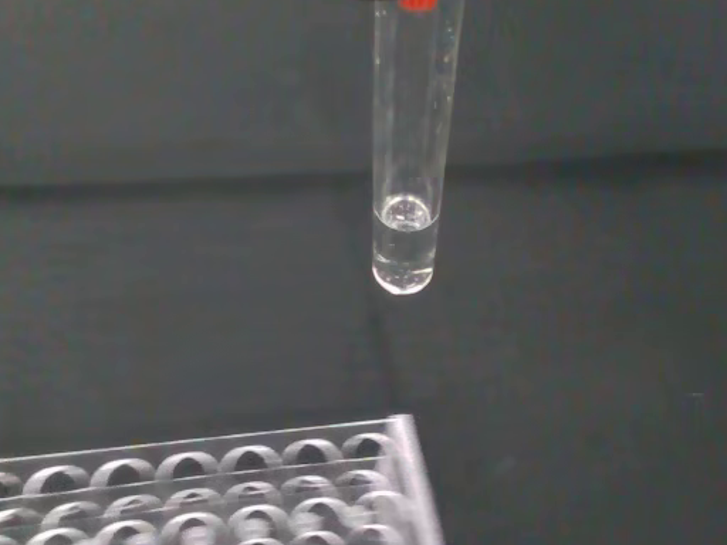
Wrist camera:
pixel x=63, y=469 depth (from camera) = 34 cm.
